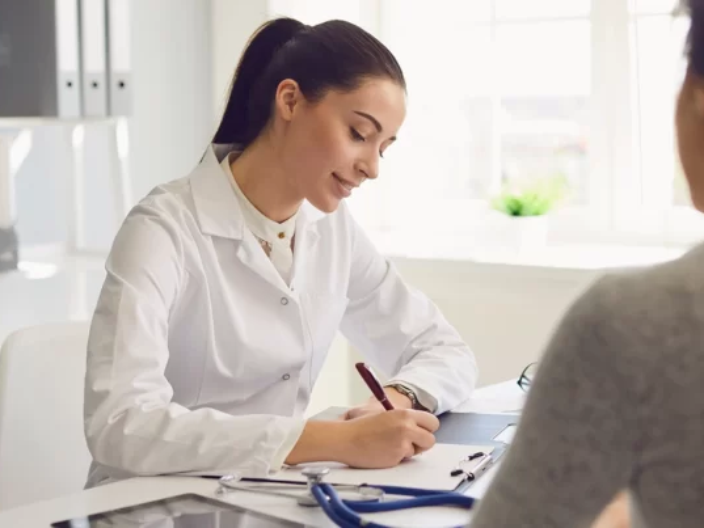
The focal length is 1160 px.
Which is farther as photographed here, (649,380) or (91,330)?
(91,330)

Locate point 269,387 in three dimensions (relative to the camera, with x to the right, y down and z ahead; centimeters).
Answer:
(-13, 20, 189)

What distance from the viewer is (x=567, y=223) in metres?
3.18

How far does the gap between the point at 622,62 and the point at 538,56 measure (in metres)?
0.26

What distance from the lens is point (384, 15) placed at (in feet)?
11.2

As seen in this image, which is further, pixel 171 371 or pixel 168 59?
pixel 168 59

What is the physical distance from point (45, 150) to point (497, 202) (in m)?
1.19

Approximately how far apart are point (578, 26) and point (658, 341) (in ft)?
8.40

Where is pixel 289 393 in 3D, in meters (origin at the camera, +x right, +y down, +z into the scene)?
(-0.10, 0.21, 1.91)

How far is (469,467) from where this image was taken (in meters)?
1.42

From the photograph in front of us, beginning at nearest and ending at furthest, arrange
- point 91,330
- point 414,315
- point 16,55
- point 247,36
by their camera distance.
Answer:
point 91,330
point 414,315
point 16,55
point 247,36

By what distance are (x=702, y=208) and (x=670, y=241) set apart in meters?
2.25

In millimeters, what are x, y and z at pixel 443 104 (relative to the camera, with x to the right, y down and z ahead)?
(266, -464, 3352)

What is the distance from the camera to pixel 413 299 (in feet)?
6.94

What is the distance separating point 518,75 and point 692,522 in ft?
8.63

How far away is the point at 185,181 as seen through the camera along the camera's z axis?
74.9 inches

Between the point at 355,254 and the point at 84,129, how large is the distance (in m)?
1.29

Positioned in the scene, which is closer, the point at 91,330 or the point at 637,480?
the point at 637,480

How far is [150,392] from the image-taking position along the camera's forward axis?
1537 millimetres

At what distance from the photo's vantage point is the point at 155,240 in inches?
67.4

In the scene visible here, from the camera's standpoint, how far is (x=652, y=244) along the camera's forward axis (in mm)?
3043

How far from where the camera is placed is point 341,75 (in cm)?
181

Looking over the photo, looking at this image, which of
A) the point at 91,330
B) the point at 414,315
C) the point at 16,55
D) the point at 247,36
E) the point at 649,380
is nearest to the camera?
the point at 649,380
